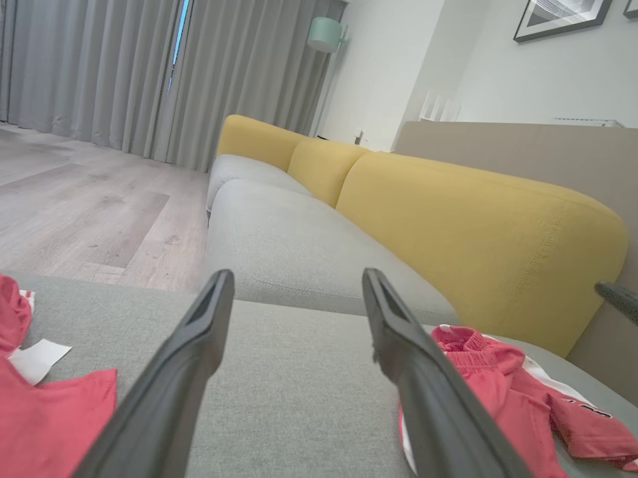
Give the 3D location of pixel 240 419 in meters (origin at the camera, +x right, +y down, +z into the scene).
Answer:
(-0.058, 0.135, 0.231)

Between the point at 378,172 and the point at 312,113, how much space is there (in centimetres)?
242.3

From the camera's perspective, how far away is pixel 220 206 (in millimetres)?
1159

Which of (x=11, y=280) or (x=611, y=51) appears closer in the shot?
(x=11, y=280)

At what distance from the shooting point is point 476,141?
1.387 meters

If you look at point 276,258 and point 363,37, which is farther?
point 363,37

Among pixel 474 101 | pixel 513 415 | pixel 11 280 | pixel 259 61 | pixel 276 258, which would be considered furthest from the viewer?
pixel 259 61

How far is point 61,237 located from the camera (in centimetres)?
114.1

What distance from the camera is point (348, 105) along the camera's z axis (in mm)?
2700

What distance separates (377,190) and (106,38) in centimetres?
302.3

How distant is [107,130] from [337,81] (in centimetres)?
224.0

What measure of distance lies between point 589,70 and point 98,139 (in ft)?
11.857

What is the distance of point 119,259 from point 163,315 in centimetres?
99.1

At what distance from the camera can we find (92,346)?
9.85 inches

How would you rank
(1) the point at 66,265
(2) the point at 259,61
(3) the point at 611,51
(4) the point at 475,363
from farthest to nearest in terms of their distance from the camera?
(2) the point at 259,61, (3) the point at 611,51, (1) the point at 66,265, (4) the point at 475,363

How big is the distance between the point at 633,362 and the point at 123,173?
2794 millimetres

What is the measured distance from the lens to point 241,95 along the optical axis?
329.6cm

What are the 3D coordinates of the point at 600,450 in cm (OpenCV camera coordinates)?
(26.7, 20.1, 30.2)

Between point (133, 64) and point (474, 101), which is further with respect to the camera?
point (133, 64)

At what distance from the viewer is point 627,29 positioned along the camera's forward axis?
1183 mm

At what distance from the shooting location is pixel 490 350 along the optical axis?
1.175 ft

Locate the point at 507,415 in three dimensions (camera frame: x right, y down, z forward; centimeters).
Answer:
(16.3, 15.3, 28.0)

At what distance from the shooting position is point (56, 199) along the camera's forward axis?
1.457 metres
